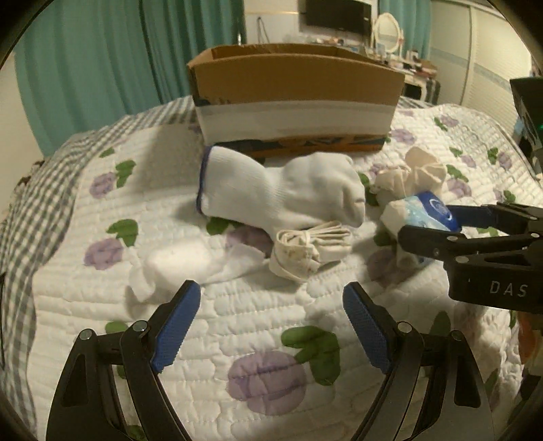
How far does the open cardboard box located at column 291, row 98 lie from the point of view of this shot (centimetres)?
The open cardboard box located at column 291, row 98 sits about 16.0 centimetres away.
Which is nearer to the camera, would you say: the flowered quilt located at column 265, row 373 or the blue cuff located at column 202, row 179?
Looks like the flowered quilt.
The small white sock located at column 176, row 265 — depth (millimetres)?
The small white sock located at column 176, row 265 sits about 114 millimetres away.
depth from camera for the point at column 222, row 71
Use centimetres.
13.0 centimetres.
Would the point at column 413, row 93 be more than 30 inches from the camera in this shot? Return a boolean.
true
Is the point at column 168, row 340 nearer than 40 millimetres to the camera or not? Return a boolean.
false
